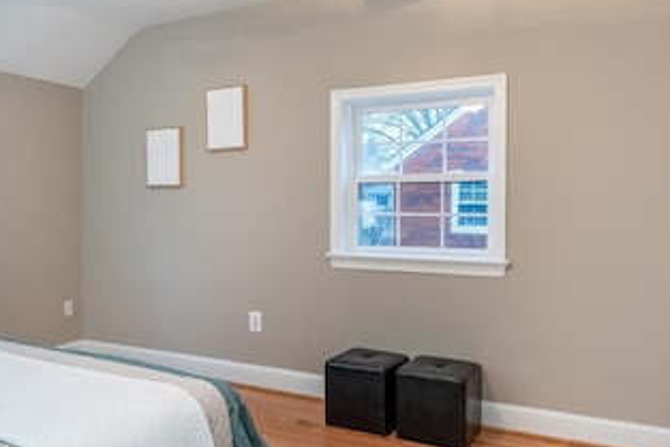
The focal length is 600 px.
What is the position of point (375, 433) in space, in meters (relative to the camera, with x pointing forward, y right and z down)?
(3.24, 0.20, 1.11)

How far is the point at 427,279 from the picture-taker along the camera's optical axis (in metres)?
3.49

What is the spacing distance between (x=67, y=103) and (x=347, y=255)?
2627 millimetres

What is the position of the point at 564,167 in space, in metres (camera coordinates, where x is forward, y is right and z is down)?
(3.16, 1.17, -0.29)

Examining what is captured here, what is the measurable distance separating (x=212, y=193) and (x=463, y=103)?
5.84 feet

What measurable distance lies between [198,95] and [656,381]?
10.6 ft

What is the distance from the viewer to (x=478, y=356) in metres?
3.38

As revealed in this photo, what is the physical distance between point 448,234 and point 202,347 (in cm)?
190

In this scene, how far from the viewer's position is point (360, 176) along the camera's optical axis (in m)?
3.74

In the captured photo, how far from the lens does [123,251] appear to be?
454 centimetres

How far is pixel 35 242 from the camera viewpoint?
14.4 feet

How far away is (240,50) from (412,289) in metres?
1.95

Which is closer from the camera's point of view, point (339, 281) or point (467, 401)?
point (467, 401)

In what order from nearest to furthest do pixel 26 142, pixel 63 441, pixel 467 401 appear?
pixel 63 441
pixel 467 401
pixel 26 142

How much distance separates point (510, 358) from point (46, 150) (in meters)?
3.59

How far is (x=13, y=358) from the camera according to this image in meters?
2.35

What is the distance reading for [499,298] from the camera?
3.31 meters

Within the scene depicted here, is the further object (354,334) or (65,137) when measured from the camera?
(65,137)

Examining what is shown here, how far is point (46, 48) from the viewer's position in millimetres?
4115

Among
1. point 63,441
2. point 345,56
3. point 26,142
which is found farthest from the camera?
point 26,142

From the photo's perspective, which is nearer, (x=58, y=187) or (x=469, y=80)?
(x=469, y=80)

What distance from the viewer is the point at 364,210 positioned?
3.76 meters

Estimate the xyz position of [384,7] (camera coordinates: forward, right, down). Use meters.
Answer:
(3.53, 0.28, -1.29)
